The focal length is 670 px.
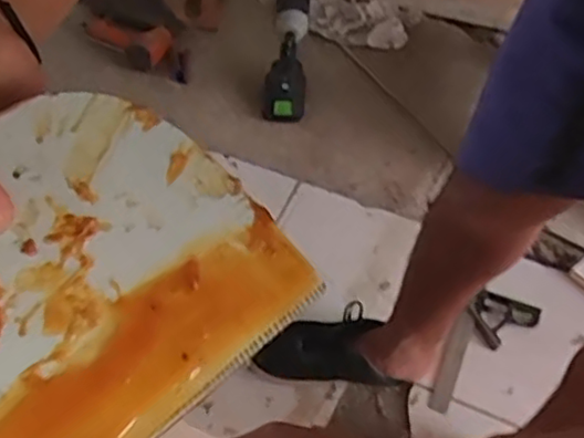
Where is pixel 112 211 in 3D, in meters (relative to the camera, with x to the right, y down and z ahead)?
(-0.061, -0.003, 0.223)

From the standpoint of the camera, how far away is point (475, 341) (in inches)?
44.44

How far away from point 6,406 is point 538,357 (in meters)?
1.034

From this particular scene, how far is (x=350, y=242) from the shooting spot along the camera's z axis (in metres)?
1.219

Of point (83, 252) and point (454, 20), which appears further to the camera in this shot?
point (454, 20)

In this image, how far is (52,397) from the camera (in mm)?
197

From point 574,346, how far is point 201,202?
1025 millimetres

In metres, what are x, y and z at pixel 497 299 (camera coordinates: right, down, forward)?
(0.321, 0.132, 1.165)

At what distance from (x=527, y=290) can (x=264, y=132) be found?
56.6 cm

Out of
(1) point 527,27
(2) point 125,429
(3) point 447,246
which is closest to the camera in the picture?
(2) point 125,429

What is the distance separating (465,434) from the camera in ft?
3.351

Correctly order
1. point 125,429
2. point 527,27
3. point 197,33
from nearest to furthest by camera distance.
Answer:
point 125,429 < point 527,27 < point 197,33

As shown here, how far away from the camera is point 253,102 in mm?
1449

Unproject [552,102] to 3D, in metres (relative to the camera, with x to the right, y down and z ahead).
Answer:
(0.203, -0.092, 0.602)

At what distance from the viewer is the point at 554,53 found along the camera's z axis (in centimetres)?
59.8

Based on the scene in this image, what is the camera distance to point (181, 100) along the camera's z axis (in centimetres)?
142.1

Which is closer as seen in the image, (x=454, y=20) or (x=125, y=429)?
(x=125, y=429)

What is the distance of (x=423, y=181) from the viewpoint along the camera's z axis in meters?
1.345

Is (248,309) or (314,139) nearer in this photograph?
(248,309)

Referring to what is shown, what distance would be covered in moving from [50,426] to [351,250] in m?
1.030

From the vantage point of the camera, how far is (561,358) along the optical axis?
1111 mm

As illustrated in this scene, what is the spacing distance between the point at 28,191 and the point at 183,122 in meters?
1.188

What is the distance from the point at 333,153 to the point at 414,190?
16.9 centimetres
